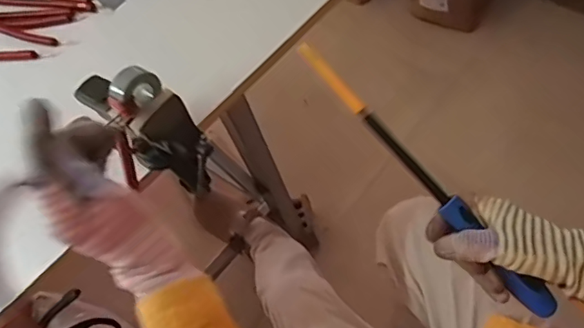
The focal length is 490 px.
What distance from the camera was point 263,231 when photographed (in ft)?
3.458

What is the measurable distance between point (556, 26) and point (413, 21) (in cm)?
47.5

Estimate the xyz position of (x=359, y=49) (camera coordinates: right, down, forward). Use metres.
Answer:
(0.226, -0.374, 1.623)

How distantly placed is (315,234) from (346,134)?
410mm

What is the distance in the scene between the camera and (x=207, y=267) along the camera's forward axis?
1099mm

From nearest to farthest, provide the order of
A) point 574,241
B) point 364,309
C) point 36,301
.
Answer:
point 574,241
point 36,301
point 364,309

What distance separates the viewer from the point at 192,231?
1090 millimetres

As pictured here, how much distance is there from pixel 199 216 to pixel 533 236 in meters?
0.820

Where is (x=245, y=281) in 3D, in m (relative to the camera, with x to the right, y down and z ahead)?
(-0.101, 0.270, 1.137)

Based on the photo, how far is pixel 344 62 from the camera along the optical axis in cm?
163.7

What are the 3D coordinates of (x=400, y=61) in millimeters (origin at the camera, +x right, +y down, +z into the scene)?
(367, -342, 1629)

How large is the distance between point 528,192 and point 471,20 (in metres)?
0.602

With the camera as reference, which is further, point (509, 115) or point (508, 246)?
point (509, 115)

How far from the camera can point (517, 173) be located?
1.498 meters

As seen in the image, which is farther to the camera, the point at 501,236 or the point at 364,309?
the point at 364,309

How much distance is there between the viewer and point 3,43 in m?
0.723

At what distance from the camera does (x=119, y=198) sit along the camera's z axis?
0.381m

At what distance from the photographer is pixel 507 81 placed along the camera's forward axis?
5.073ft

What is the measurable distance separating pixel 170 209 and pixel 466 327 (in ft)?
2.213

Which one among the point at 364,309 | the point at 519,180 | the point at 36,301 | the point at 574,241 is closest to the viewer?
the point at 574,241

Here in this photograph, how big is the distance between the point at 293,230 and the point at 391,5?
0.884 meters

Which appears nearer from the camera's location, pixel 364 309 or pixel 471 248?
pixel 471 248

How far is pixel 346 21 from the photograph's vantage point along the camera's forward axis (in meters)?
1.627
